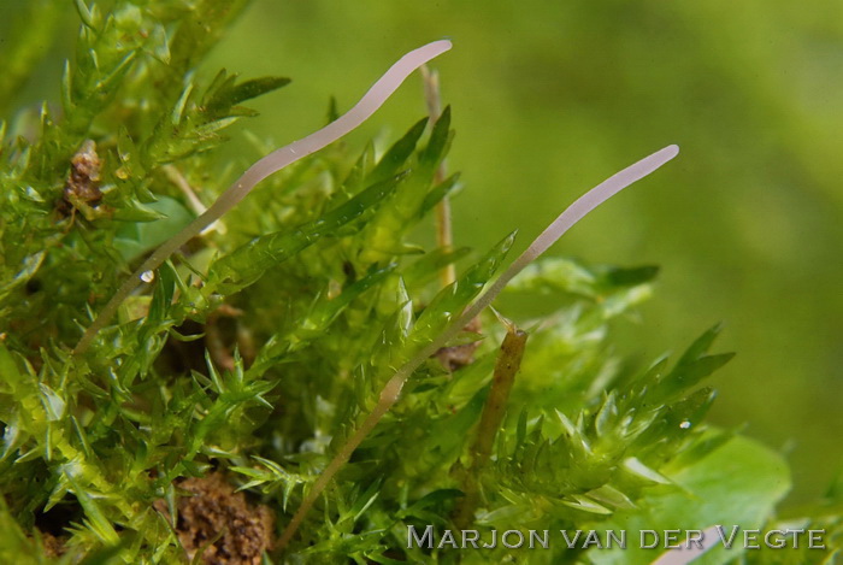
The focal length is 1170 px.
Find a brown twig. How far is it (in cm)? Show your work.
Pixel: (440, 174)
Edge pixels: (425, 65), (449, 282)
Size in the image = √((449 - 425)² + (282 - 65)²) = 218 px
True size ≈ 1.3 cm
Depth = focal length · true size / size in the image = 1170 · 1.3 / 218 = 7.0 cm
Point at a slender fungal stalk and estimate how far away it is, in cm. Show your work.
Pixel: (472, 311)
Edge pixels: (277, 546), (664, 148)
Size in the image = √((664 - 277)² + (546 - 148)²) = 555 px
True size ≈ 2.5 cm
Depth = focal length · true size / size in the image = 1170 · 2.5 / 555 = 5.3 cm
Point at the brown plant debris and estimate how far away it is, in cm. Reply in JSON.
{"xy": [84, 177], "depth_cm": 5.9}
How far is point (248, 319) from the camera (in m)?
0.064
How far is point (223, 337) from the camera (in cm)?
6.4
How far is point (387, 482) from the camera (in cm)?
5.9
